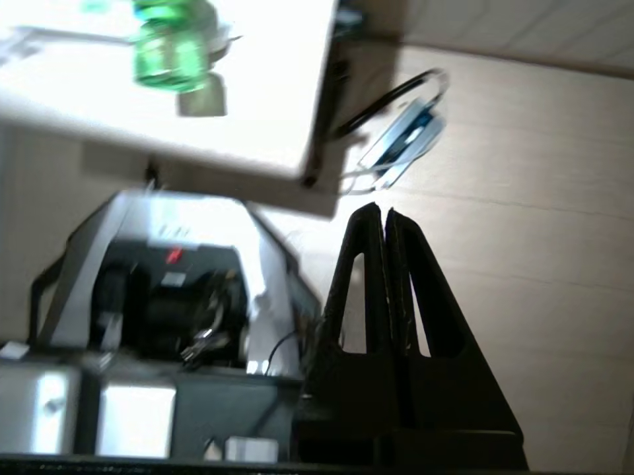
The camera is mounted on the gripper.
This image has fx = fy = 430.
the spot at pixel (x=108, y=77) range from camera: 0.351 m
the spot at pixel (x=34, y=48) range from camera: 0.353 m
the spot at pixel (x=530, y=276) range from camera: 1.150 m
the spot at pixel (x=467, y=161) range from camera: 1.131 m
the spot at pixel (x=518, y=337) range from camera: 1.165 m
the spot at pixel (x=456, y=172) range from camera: 1.136 m
